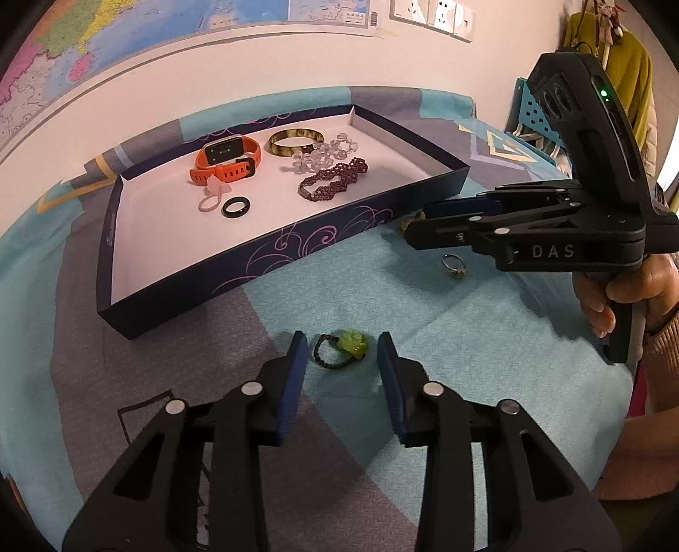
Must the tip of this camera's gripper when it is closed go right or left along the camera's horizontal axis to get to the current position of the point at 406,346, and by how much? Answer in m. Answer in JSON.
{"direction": "right", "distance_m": 0.035}

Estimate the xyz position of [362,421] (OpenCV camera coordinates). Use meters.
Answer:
(0.010, 0.067, 0.106)

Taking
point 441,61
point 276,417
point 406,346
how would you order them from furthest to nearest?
point 441,61
point 406,346
point 276,417

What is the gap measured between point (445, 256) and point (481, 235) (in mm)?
56

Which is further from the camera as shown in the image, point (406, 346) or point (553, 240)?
point (406, 346)

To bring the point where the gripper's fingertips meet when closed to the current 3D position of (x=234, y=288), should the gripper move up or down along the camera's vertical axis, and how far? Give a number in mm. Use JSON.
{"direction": "up", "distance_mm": 26}

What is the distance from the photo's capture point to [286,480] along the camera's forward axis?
0.085 meters

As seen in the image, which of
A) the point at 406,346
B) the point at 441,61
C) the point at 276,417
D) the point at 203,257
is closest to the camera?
the point at 276,417

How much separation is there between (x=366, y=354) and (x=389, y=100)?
434 mm

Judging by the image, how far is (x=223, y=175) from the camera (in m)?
0.200

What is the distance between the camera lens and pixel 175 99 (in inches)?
8.74

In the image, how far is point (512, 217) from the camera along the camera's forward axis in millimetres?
107

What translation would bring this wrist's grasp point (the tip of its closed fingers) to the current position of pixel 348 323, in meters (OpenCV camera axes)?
(0.004, -0.008, 0.008)

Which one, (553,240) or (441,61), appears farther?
(441,61)

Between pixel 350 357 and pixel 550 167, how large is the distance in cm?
49.1

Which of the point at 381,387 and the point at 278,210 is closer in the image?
the point at 381,387

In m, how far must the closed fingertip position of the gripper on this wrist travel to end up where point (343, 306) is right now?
0.022

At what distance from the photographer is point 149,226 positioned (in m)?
0.172

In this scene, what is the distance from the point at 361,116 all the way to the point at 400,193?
7.40 inches

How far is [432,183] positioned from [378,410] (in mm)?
162

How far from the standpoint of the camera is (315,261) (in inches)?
6.43

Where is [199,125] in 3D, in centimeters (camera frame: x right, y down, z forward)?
(-17.7, -18.5, 25.1)

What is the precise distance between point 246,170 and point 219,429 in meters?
0.211

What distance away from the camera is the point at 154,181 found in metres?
0.210

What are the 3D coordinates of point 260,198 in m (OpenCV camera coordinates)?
(-0.065, -0.061, 0.198)

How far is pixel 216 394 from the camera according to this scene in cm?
10.7

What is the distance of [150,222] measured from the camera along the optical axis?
0.175 m
